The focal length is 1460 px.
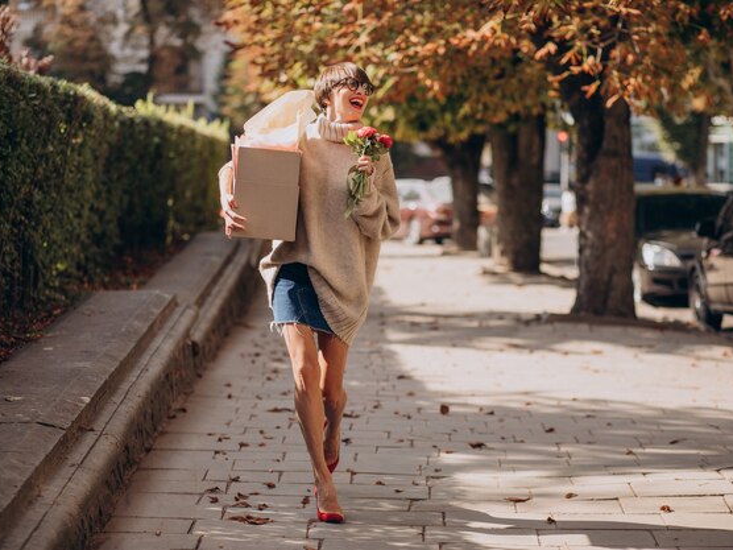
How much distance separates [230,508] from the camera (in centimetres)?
671

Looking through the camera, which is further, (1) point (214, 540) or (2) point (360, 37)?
(2) point (360, 37)

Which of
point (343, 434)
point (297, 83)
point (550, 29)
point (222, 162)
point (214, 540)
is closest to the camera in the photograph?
point (214, 540)

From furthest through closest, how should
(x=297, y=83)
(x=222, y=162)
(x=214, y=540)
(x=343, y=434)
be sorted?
(x=222, y=162) > (x=297, y=83) > (x=343, y=434) > (x=214, y=540)

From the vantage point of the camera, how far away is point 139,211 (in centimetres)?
1556

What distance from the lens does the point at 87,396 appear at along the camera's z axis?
23.0ft

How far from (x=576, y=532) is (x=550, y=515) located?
0.37m

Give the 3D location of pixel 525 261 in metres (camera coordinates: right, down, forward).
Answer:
(2.48, -0.21, 22.91)

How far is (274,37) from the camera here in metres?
14.6

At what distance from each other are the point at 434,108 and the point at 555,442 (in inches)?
574

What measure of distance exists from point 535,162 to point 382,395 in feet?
41.8

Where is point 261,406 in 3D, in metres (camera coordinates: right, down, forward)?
(-0.69, 0.87, 9.63)

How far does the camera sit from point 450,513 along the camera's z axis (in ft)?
22.0

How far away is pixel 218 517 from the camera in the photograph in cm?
653

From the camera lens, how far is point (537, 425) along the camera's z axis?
9076 mm

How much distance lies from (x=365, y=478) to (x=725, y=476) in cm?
180

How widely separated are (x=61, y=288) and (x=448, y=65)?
4.71 m

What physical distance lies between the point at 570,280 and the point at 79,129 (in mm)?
11818

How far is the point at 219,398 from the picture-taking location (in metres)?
9.92

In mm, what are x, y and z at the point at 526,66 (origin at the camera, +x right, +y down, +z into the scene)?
(1771, -2303, 16194)

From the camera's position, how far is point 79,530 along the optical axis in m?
5.77

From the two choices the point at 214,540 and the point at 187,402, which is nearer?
the point at 214,540

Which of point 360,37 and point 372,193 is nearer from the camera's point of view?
point 372,193
